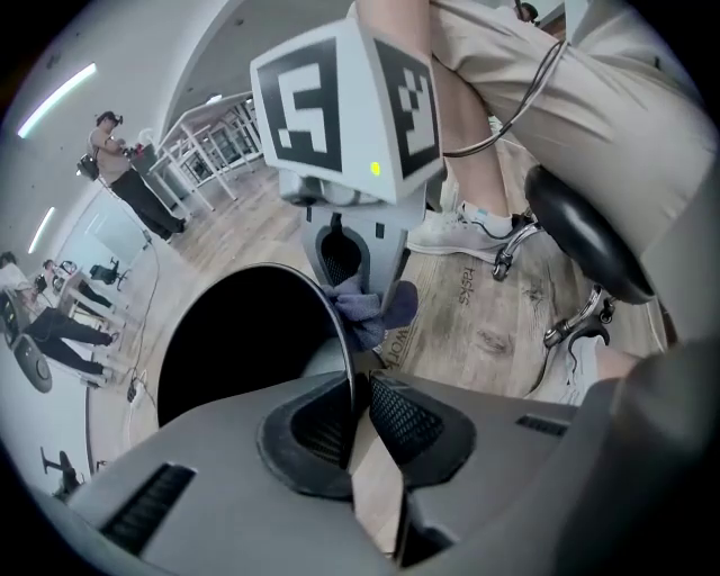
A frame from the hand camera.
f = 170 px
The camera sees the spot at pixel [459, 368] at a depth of 27.0 centimetres.
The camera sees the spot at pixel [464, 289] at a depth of 34.3 centimetres.
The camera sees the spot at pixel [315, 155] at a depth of 6.3 centimetres.
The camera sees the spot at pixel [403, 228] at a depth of 9.5 centimetres.
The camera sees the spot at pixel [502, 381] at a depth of 23.4 centimetres.
